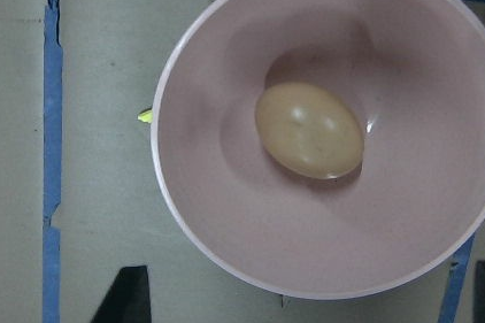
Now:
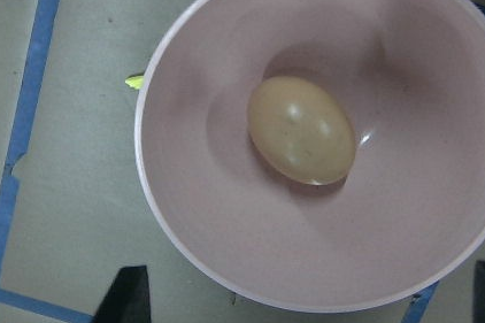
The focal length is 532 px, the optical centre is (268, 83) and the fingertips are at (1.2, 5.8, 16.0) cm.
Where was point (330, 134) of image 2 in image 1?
[335, 128]
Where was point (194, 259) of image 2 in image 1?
[233, 269]
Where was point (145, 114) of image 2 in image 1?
[160, 144]
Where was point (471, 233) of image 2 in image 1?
[484, 195]
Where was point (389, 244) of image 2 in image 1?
[411, 220]
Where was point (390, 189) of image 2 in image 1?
[403, 168]
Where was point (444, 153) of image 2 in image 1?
[445, 124]
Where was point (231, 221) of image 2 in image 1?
[260, 227]
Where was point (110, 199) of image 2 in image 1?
[147, 230]
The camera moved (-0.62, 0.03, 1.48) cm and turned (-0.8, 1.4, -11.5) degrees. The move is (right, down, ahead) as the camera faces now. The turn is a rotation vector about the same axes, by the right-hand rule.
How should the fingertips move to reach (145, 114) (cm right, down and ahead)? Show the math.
Same point in image 1: (160, 144)
Lens distortion: small
Without the rotation = (160, 144) rotated by (0.8, -1.4, 11.5) degrees = (137, 113)
Shift in x = 137 - 145 = -8 px, too small to triangulate
Depth by eye: about 20.0 cm
Right of the camera = (x - centre x) * depth / focal length = (145 - 268) * 20.0 / 532 = -4.6 cm
Down from the camera = (y - centre y) * depth / focal length = (114 - 83) * 20.0 / 532 = 1.2 cm
From the fingertips = (right, down, depth) - fingertips = (-4.6, 1.2, 20.0) - (1.2, 5.8, 16.0) = (-5.8, -4.6, 4.0) cm
Between the fingers? no
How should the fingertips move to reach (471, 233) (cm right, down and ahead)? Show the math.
Same point in image 1: (484, 195)
Lens distortion: small
Without the rotation = (484, 195) rotated by (0.8, -1.4, 11.5) degrees = (443, 225)
Shift in x = 443 - 471 = -28 px
Pixels from centre = 443 - 268 = 175 px
Depth = (focal length * move right - pixels from centre * move ahead) / shift = (532 * (-0.62) - 175 * 1.48) / (-28) = (-329.84 - 259) / (-28) = -588.84 / (-28) = 21.0 cm
Right of the camera = (x - centre x) * depth / focal length = (471 - 268) * 21.0 / 532 = 8.0 cm
Down from the camera = (y - centre y) * depth / focal length = (233 - 83) * 21.0 / 532 = 5.9 cm
From the fingertips = (right, down, depth) - fingertips = (8.0, 5.9, 21.0) - (1.2, 5.8, 16.0) = (6.8, 0.1, 5.0) cm
Between the fingers? no
